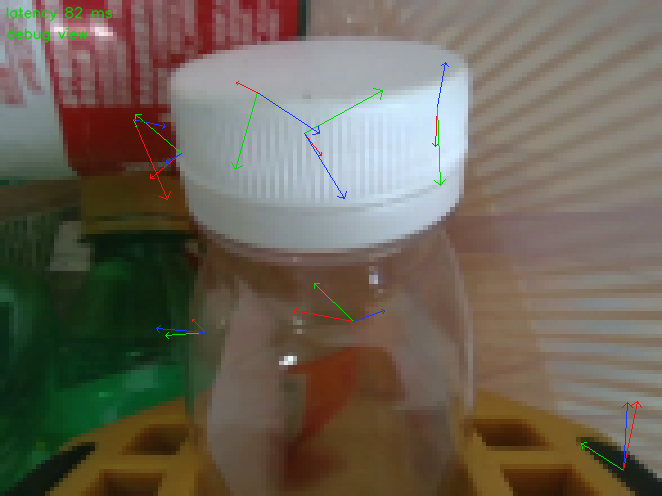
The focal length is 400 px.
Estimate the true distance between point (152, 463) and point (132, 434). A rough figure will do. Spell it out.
Ten millimetres.
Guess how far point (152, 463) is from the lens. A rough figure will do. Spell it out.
Fifty-nine millimetres.
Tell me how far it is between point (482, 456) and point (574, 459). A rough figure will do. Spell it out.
Thirteen millimetres.
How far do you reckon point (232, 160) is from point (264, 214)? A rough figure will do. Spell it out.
Seven millimetres.
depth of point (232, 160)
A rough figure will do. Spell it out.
Forty-three millimetres.
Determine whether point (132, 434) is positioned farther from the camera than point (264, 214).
Yes.
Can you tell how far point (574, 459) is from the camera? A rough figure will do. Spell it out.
Fifty-seven millimetres.
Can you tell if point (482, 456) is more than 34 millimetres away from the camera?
Yes.
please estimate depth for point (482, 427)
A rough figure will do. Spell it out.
Seventy-one millimetres.
